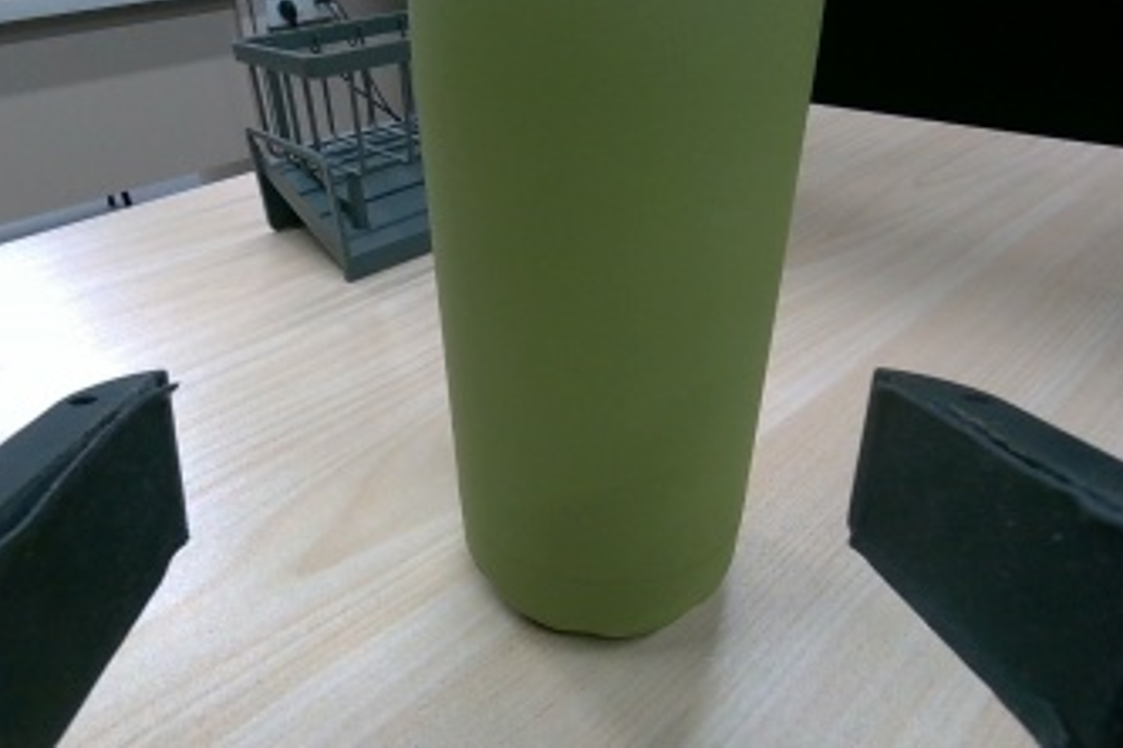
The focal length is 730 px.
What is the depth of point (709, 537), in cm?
16.4
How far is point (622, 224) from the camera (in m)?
0.117
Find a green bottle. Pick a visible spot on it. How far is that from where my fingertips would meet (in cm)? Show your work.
Where the fingertips would meet: at (520, 392), depth ≈ 11.4 cm
Green bottle: at (615, 52), depth ≈ 10.4 cm
Forward = object depth − fingertip depth = 10.4 − 11.4 = -1.0 cm
Right of the fingertips ≈ 1.3 cm
Down from the fingertips ≈ -4.9 cm
Total distance = √(forward² + right² + down²) = √((-1.0)² + 1.3² + (-4.9)²) = 5.2 cm
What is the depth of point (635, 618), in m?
0.168
